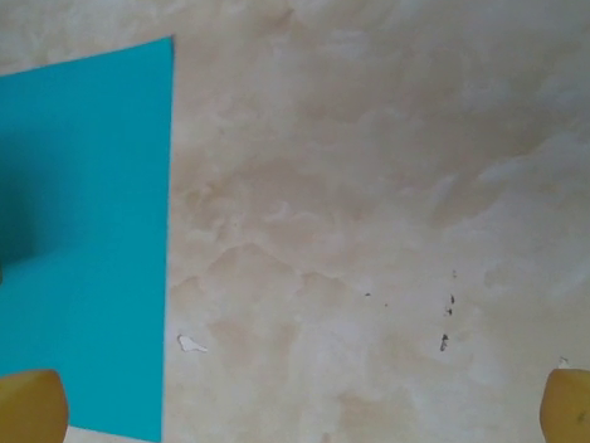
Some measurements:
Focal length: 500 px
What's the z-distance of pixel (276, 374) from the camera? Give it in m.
0.210 metres.
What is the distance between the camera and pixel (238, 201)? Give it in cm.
22.4 centimetres.
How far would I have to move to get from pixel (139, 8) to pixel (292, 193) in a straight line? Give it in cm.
13.6 centimetres.
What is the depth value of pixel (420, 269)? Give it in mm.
189 millimetres.
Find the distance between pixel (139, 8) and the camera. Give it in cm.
25.7 centimetres.
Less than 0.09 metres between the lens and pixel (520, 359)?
No.
